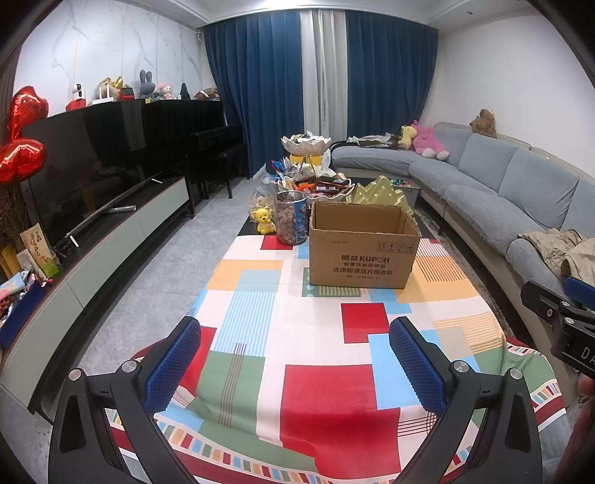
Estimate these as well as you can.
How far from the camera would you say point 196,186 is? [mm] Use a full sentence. In camera coordinates, point 196,186 has a depth of 2155 mm.
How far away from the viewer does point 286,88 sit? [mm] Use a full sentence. Point 286,88 has a depth from the camera of 2238 mm.
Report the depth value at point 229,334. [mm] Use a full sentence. The range from the camera to point 229,334 is 419 mm.
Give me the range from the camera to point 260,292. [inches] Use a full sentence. Point 260,292 appears at a camera distance of 20.5 in.
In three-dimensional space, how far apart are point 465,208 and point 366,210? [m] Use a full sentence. The straight-line distance between point 465,208 and point 366,210 is 0.967 m.
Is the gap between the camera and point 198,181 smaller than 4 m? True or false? true
